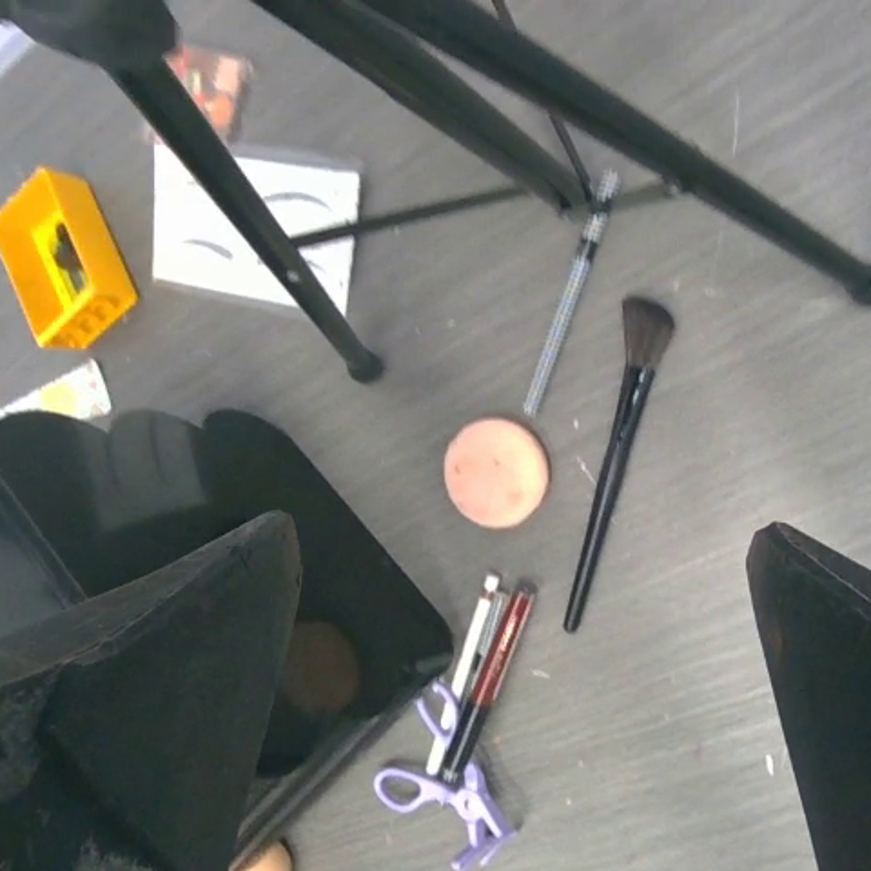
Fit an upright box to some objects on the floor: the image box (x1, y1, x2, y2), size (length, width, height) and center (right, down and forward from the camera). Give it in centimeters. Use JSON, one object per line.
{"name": "dark red pen", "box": [439, 582, 537, 784], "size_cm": [12.1, 1.6, 2.6], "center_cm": [2.7, 13.6, 42.2]}

